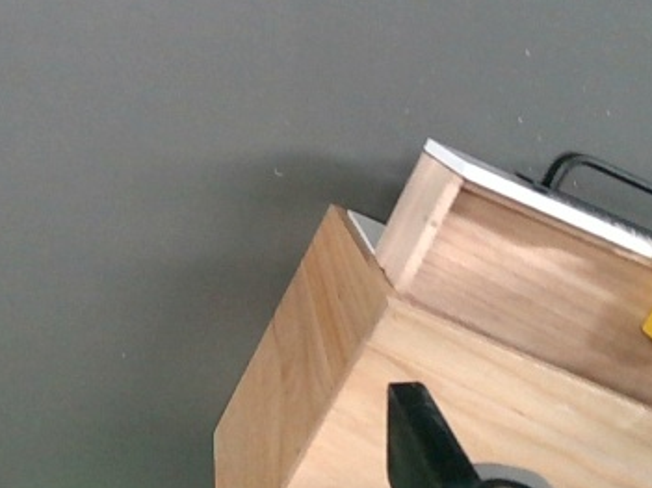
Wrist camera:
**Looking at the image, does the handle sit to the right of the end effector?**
yes

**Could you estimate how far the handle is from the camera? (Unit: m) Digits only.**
0.481

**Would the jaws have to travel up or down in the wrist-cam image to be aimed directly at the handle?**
up

